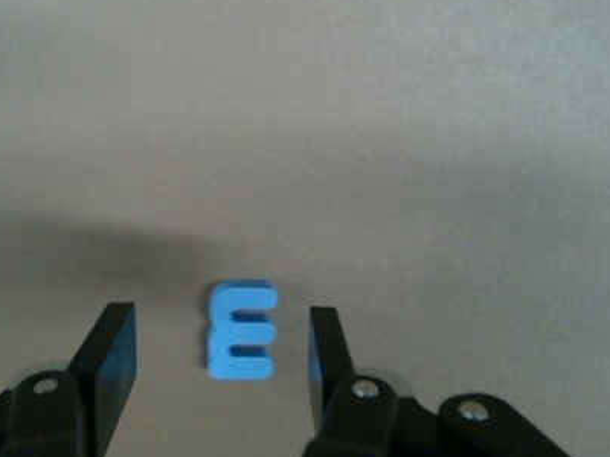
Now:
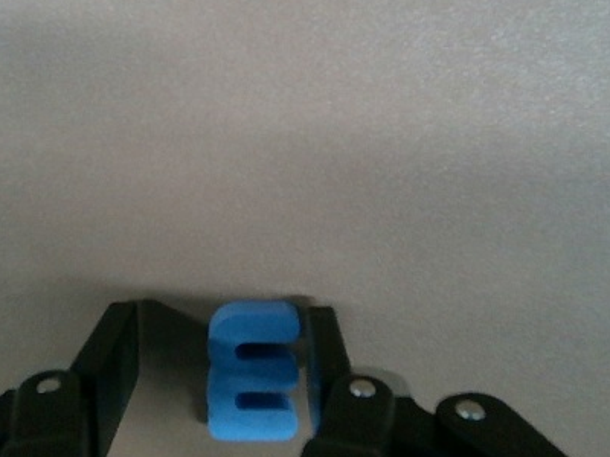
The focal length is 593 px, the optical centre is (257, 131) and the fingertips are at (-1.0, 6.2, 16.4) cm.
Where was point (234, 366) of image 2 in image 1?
[229, 326]
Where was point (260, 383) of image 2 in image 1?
[247, 338]
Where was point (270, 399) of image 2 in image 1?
[254, 350]
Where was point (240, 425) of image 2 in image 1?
[233, 368]
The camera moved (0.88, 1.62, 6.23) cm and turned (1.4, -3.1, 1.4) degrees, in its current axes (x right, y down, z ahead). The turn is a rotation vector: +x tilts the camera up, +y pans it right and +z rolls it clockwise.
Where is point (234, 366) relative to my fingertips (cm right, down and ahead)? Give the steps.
In image 1: (229, 326)
Lens distortion: small
Corrected for the turn = (229, 326) rotated by (-1.4, 3.1, -1.4) degrees = (266, 342)
Parallax in x = 266 - 234 = 32 px
Pixels from centre = 266 - 257 = 9 px
Depth = (focal length * move right - pixels from centre * move ahead) / parallax = (593 * 0.88 - 9 * 6.23) / 32 = (521.84 - 56.07) / 32 = 465.77 / 32 = 14.6 cm
Right of the camera = (x - centre x) * depth / focal length = (234 - 257) * 14.6 / 593 = -0.6 cm
Down from the camera = (y - centre y) * depth / focal length = (366 - 131) * 14.6 / 593 = 5.8 cm
Offset = (right, down, depth) - fingertips = (-0.6, 5.8, 14.6) - (-1.0, 6.2, 16.4) = (0.4, -0.4, -1.8) cm
Between the fingers? yes
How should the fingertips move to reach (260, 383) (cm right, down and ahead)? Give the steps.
In image 1: (247, 338)
Lens distortion: small
Corrected for the turn = (247, 338) rotated by (-1.4, 3.1, -1.4) degrees = (284, 354)
Parallax in y = 354 - 383 = -29 px
Pixels from centre = 354 - 131 = 223 px
Depth = (focal length * move down - pixels from centre * move ahead) / parallax = (593 * 1.62 - 223 * 6.23) / (-29) = (960.66 - 1389.29) / (-29) = -428.63 / (-29) = 14.8 cm
Right of the camera = (x - centre x) * depth / focal length = (260 - 257) * 14.8 / 593 = 0.1 cm
Down from the camera = (y - centre y) * depth / focal length = (383 - 131) * 14.8 / 593 = 6.3 cm
Offset = (right, down, depth) - fingertips = (0.1, 6.3, 14.8) - (-1.0, 6.2, 16.4) = (1.1, 0.1, -1.6) cm
Between the fingers? yes
